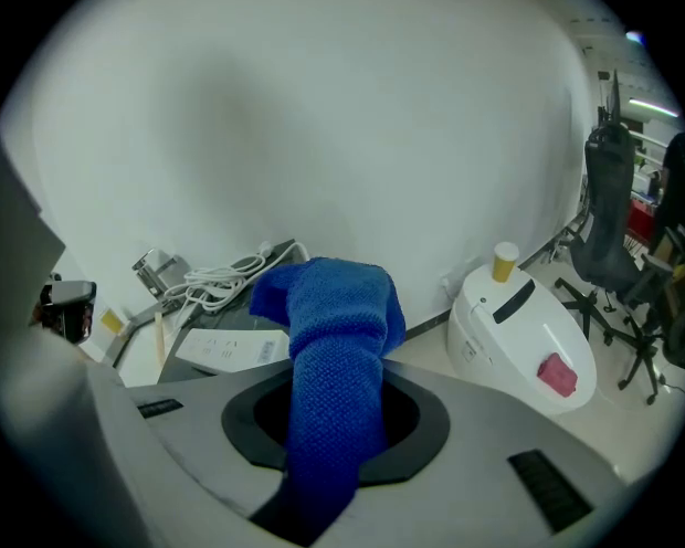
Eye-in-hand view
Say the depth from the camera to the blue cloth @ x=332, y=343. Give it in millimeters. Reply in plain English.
The estimated depth of the blue cloth @ x=332, y=343 from the camera is 67 millimeters.
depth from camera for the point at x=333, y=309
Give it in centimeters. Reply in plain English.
The z-distance from the camera to the point at x=333, y=309 is 7.5 centimeters.
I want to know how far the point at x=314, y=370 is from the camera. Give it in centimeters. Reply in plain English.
The point at x=314, y=370 sits 6.1 centimeters from the camera.
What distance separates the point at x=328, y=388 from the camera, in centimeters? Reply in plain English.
The depth of the point at x=328, y=388 is 5.7 centimeters.
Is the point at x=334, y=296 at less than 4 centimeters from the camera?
no
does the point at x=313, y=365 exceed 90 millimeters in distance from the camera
no
